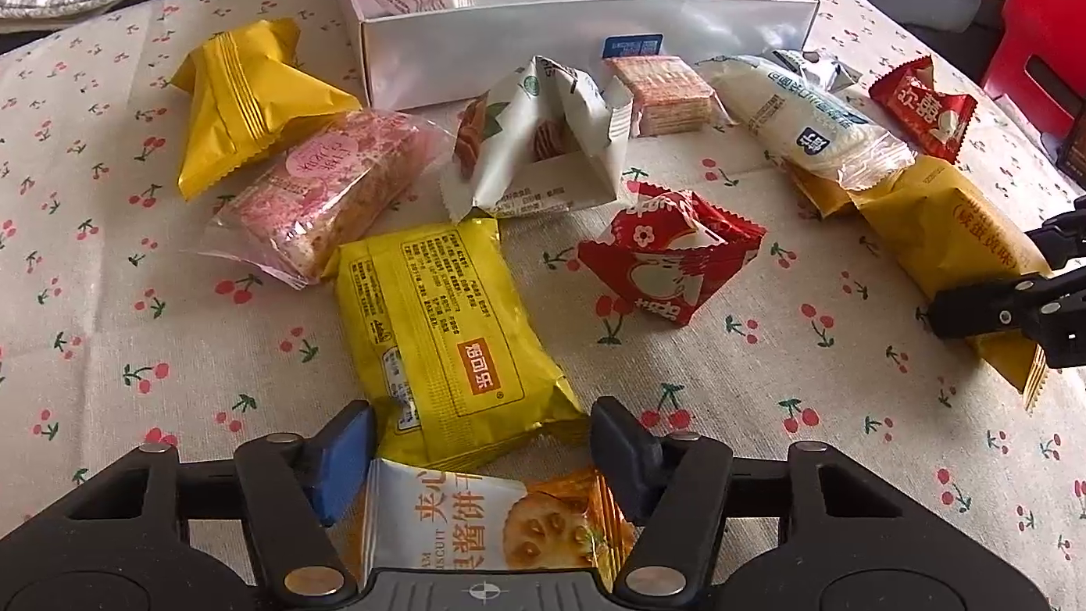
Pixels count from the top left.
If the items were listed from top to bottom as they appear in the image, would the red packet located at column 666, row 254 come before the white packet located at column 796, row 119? No
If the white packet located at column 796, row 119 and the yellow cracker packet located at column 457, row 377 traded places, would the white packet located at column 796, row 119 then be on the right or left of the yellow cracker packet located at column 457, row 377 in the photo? Left
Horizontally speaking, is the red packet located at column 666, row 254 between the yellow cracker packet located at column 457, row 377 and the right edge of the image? Yes
